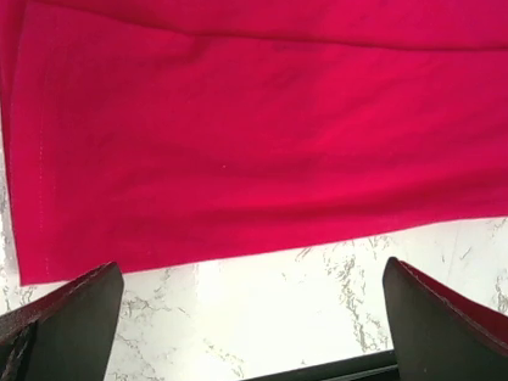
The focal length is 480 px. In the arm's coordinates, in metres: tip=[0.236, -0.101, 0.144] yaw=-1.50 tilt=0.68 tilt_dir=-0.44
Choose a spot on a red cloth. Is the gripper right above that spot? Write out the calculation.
Red cloth: pixel (330, 90)
Spot straight below the gripper: (166, 179)
Gap right in the image ≈ 0.102 m
Gap up in the image ≈ 0.047 m
Image right, in the arm's axes = (cos(yaw), sin(yaw)) = (cos(-1.50), sin(-1.50)) = (0.071, -0.997)
Image up, in the arm's axes = (-sin(yaw), cos(yaw)) = (0.997, 0.071)
Move = gap right × image right + gap up × image up = 0.102 × (0.071, -0.997) + 0.047 × (0.997, 0.071) = (0.054, -0.098) m
Target = tip + move = (0.236, -0.101) + (0.054, -0.098) = (0.290, -0.199) m
Distance to move = √(0.054² + (-0.098)²) = 0.112 m
Lined up (within 0.02 m)? 0.112 ≥ 0.02, so no
